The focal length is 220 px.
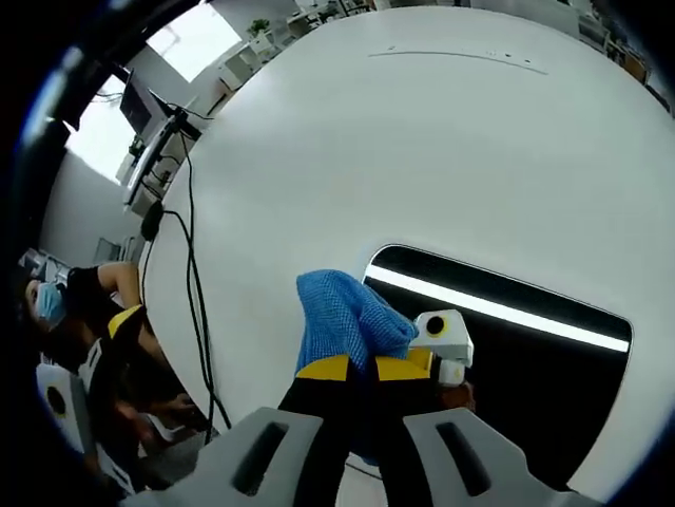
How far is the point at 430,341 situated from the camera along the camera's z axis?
0.11m

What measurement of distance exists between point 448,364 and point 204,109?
4.67m

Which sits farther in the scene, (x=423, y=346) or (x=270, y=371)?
(x=270, y=371)

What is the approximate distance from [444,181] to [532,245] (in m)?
0.08

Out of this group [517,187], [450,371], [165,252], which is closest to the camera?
[450,371]

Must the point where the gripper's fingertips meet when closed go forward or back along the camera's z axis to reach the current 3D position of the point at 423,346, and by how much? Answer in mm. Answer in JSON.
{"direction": "back", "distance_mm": 21}

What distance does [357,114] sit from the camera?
0.22 meters

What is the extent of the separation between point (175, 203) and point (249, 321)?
0.37m

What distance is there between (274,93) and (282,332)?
433 millimetres

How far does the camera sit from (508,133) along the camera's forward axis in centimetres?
14.5

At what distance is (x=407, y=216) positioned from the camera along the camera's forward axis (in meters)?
0.16

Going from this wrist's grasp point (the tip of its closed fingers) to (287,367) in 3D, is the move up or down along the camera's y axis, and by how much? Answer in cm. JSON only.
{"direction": "down", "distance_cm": 3.1}

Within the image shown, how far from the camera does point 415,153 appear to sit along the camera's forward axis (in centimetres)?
17.3

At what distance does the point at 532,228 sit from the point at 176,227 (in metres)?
0.48

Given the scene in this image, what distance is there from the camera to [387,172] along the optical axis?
6.97 inches

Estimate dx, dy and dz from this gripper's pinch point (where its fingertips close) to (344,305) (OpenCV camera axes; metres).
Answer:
(-0.014, -0.030, -0.012)

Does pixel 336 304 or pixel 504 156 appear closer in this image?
pixel 336 304

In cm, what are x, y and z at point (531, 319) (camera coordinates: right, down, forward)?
(11.3, 3.9, 10.0)

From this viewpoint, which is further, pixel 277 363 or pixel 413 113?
pixel 413 113

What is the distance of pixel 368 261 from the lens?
157mm

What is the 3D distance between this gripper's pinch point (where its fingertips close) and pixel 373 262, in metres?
0.06

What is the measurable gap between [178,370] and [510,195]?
41.6 centimetres

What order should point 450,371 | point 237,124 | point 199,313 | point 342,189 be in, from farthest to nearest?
point 237,124, point 199,313, point 342,189, point 450,371

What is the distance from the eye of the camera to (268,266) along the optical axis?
0.628ft

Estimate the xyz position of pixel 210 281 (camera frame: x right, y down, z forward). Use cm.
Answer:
(-16.1, 2.8, 22.0)

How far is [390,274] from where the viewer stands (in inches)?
5.70

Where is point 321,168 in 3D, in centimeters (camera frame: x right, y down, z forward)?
(-2.8, -8.8, 20.6)
